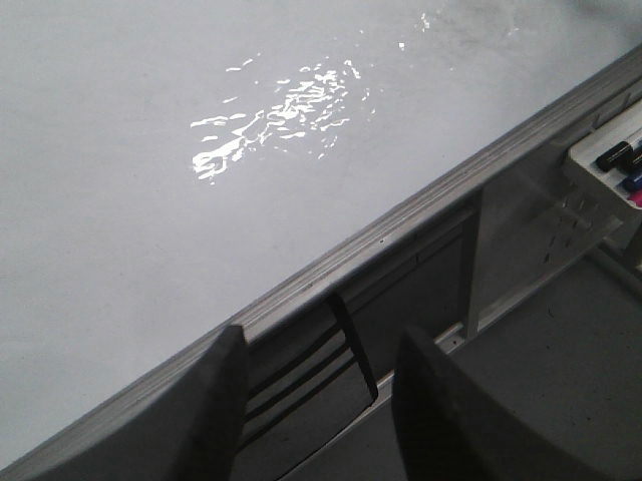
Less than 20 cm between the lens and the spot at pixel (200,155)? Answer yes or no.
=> No.
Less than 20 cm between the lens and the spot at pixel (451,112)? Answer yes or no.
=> No.
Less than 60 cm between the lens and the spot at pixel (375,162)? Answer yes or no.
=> Yes.
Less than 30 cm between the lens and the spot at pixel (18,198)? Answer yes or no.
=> Yes.
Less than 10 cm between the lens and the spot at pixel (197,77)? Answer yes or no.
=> No.
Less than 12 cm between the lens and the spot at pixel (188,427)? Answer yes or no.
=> Yes.
